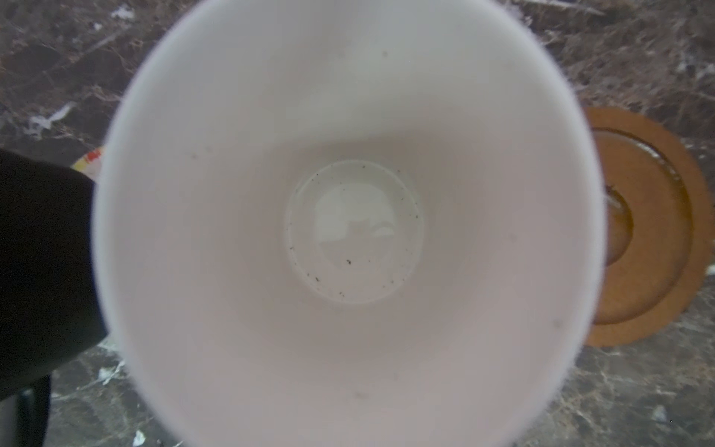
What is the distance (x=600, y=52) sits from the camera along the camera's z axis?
13.5 centimetres

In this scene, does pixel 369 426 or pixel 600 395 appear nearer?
pixel 369 426

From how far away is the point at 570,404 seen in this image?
135 millimetres

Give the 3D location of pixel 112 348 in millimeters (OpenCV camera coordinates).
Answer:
(-136, 66, 141)

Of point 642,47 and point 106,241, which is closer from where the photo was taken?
point 106,241

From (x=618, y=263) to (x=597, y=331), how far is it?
0.03m

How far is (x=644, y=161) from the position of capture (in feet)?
0.41

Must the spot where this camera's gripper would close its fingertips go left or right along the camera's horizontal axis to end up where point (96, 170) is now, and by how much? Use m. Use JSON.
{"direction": "left", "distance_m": 0.137}

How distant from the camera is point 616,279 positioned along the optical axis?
125mm

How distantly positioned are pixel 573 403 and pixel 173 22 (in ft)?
0.97

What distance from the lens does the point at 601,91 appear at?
5.29 inches

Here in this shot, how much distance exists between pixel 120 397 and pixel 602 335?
0.26 metres

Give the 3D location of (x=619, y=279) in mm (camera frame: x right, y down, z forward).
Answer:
(132, 26, 125)

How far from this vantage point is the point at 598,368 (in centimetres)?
13.4

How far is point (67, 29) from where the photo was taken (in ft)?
0.47

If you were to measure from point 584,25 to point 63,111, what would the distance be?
11.45 inches

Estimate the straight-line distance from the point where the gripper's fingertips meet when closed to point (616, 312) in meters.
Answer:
0.14

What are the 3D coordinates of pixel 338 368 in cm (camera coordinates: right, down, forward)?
(-0.5, 3.8, 7.1)

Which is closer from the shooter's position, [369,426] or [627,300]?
[369,426]

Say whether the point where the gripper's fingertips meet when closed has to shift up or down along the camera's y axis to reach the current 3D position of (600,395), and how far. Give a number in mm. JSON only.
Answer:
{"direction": "down", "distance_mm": 36}

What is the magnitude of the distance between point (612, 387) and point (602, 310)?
4.5 centimetres

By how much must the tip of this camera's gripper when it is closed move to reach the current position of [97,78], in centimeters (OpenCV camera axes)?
(-14.4, -12.7, 4.7)

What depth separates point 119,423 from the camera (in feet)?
0.46

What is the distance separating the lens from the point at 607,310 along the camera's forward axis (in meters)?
0.12

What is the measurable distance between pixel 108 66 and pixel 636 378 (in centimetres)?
33.1
